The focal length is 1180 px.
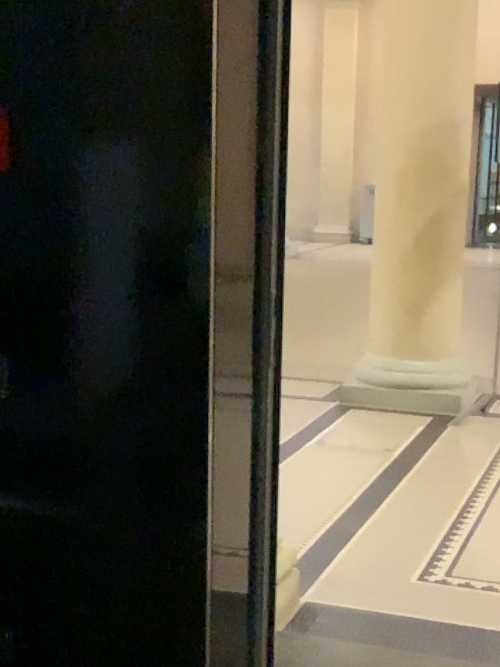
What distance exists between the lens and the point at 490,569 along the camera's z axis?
4097 mm

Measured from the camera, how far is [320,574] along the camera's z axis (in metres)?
4.02

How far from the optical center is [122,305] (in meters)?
2.51

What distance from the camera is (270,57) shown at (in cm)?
264

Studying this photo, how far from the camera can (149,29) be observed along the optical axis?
7.82ft

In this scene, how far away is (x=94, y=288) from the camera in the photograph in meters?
2.52

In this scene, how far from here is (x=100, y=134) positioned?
245cm

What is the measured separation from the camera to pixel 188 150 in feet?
7.84
